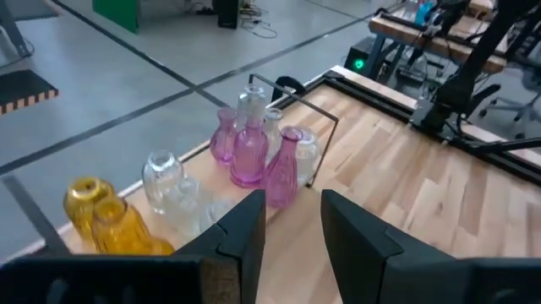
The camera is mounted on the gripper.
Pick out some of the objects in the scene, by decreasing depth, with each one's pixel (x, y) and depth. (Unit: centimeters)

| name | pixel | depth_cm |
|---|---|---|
| clear glass vase | [252, 102] | 50.2 |
| pink glass vase | [221, 142] | 49.7 |
| clear glass vase | [273, 116] | 49.0 |
| clear glass vase | [308, 150] | 47.5 |
| pink glass vase | [280, 179] | 45.5 |
| pink glass vase | [251, 144] | 45.4 |
| clear glass vase | [172, 193] | 40.3 |
| amber glass vase | [80, 198] | 33.3 |
| amber glass vase | [118, 227] | 30.7 |

